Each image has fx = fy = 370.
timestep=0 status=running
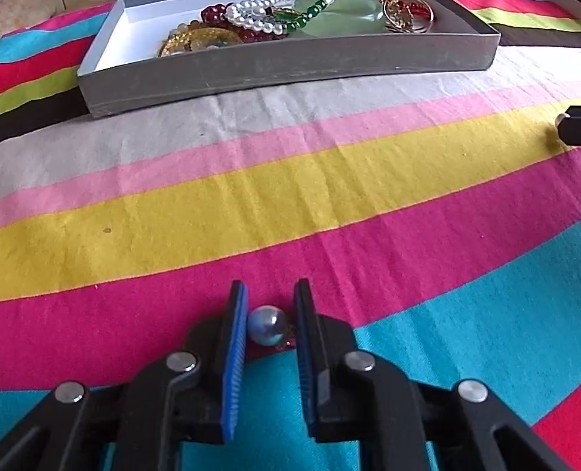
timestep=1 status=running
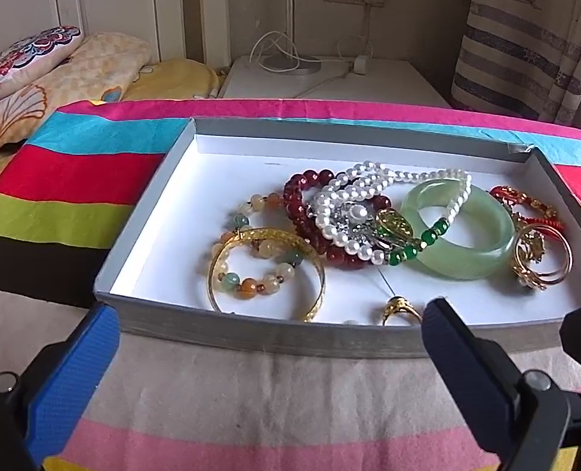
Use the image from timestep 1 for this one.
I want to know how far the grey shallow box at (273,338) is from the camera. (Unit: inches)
6.2

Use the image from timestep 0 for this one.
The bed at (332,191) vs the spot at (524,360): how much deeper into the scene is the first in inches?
1.9

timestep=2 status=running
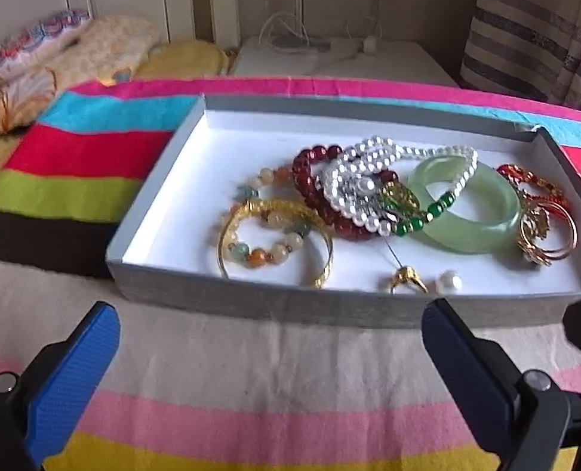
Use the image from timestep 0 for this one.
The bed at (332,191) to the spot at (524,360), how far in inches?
4.3

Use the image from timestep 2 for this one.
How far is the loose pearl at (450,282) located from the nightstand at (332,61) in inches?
28.9

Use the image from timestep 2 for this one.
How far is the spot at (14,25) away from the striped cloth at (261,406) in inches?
51.7

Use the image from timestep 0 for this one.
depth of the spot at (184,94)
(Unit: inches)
7.9

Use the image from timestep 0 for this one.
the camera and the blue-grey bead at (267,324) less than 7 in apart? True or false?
true

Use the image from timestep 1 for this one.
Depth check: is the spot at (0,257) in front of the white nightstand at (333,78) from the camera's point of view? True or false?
true

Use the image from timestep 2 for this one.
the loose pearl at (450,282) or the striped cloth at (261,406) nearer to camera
striped cloth

